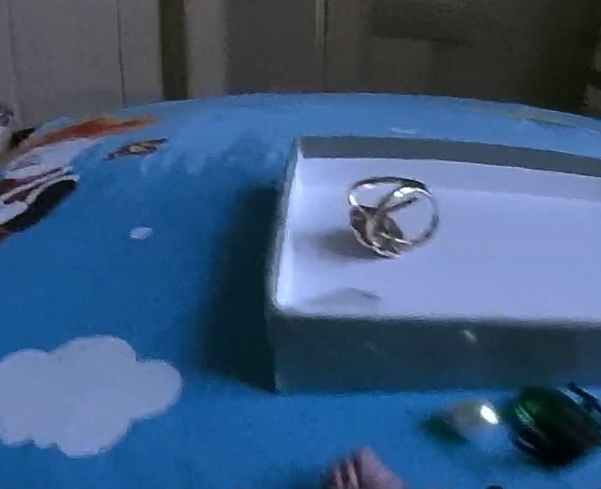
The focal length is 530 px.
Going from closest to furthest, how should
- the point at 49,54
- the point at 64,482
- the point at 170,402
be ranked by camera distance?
the point at 64,482, the point at 170,402, the point at 49,54

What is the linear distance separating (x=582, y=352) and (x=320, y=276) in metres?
0.116

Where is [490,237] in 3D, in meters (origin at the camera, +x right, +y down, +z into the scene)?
(0.097, -0.006, 0.260)

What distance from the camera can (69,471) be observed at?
0.481 ft

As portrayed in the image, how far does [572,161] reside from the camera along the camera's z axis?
11.84 inches

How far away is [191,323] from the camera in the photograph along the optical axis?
0.211m

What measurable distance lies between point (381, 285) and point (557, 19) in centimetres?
93.6

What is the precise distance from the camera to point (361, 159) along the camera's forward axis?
30.8cm

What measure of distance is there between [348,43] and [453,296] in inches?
33.04

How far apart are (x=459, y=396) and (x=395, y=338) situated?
34 mm

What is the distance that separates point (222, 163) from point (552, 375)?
0.266 m

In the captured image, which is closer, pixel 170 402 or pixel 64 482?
pixel 64 482

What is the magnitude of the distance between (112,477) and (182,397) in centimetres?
3.9

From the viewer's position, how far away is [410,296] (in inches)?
8.54

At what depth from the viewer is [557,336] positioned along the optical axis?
0.155m

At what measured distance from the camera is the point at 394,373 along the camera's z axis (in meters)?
0.166

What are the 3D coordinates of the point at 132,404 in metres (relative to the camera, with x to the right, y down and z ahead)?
(-0.060, 0.053, 0.172)

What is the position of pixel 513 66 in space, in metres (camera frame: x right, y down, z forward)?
(0.401, -0.372, 0.947)

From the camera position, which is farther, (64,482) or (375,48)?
(375,48)

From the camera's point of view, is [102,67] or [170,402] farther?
[102,67]

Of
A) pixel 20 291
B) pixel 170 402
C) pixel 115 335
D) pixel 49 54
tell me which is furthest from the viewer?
pixel 49 54

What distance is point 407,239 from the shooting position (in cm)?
25.1

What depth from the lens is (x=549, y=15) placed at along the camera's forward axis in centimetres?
88.7
